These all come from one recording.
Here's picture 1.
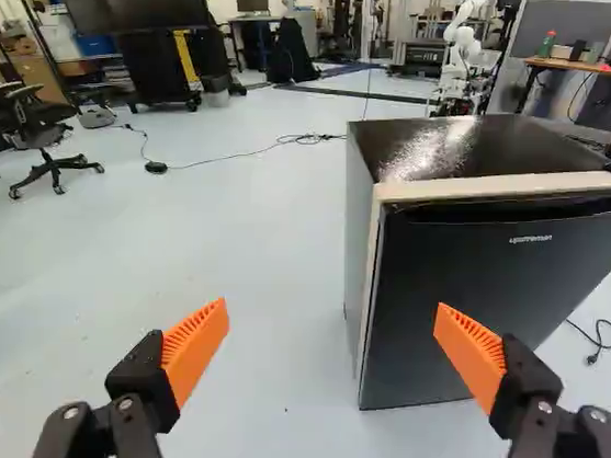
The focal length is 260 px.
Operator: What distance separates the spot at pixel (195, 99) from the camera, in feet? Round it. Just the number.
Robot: 13
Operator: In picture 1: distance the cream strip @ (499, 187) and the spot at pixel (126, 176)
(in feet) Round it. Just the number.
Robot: 9
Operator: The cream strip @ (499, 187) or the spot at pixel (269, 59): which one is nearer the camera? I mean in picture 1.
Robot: cream strip @ (499, 187)
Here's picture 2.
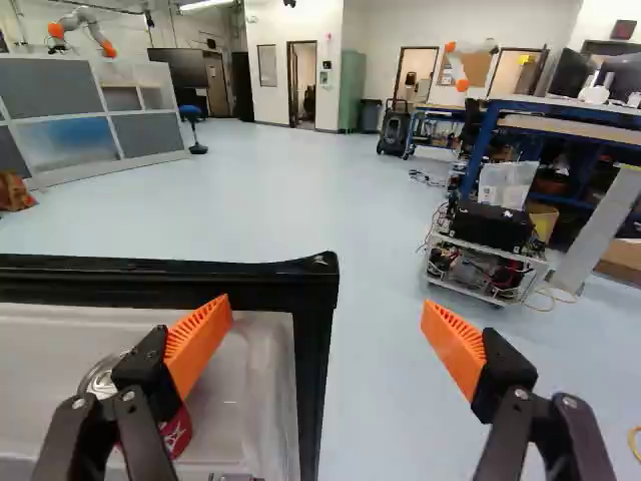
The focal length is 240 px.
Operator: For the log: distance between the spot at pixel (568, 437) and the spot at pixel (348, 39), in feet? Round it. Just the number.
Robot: 26
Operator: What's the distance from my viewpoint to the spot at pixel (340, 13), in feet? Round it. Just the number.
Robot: 18
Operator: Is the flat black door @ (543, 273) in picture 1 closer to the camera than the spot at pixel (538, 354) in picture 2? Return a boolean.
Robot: True
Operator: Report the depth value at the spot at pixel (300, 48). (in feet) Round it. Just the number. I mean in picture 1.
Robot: 16
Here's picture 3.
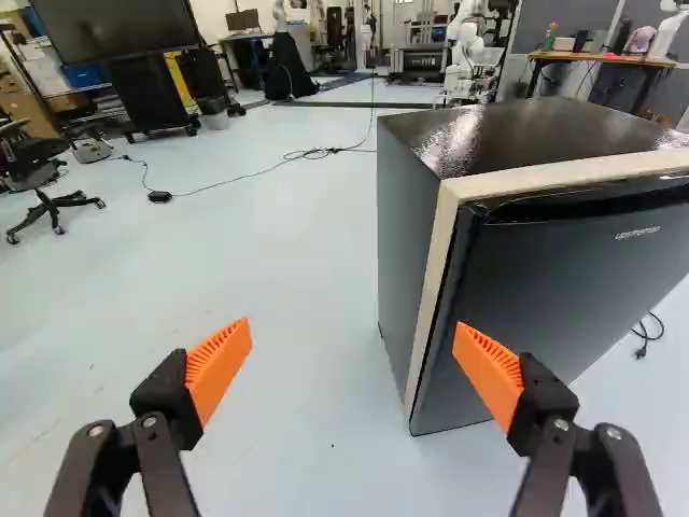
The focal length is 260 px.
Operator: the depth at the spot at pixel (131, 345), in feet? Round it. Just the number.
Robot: 3
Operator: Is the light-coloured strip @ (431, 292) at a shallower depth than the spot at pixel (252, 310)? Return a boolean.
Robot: True
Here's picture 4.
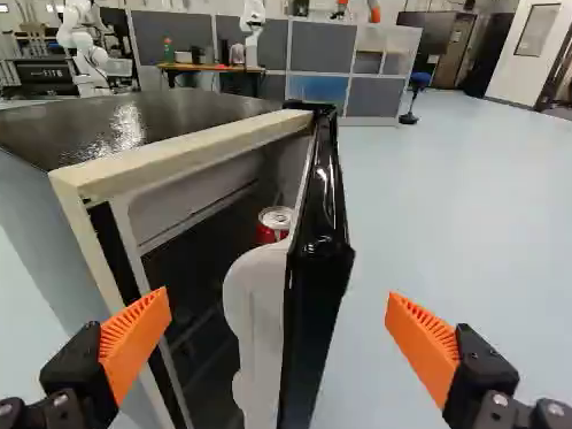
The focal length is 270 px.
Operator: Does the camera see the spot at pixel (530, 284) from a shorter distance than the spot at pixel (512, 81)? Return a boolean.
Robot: True
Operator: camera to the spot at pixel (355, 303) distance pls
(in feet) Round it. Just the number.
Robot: 4
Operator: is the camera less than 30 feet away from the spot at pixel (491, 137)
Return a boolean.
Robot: True
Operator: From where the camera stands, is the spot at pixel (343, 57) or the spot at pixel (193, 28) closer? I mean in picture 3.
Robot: spot at pixel (193, 28)
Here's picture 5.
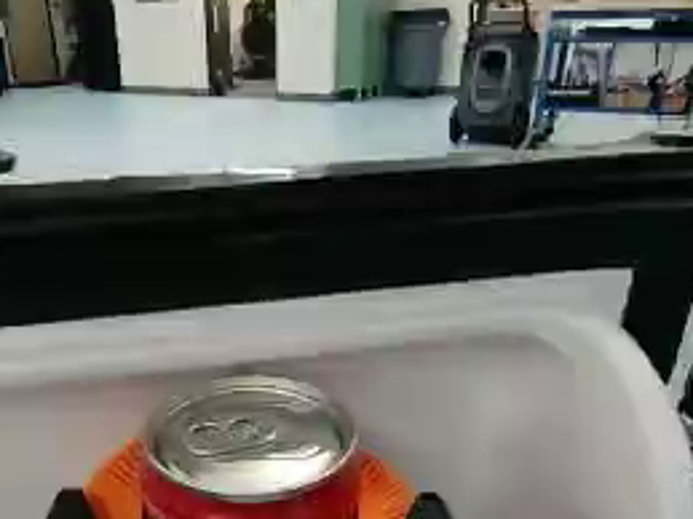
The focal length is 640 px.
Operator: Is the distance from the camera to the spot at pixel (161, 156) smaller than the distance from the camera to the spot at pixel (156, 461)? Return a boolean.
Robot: False
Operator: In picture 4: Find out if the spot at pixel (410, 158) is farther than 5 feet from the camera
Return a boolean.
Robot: True
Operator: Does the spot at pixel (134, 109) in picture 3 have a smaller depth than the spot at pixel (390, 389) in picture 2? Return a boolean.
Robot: False
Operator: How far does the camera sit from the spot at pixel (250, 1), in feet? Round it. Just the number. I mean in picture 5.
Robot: 25
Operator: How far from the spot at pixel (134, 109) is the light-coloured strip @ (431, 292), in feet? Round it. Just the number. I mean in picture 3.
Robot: 14
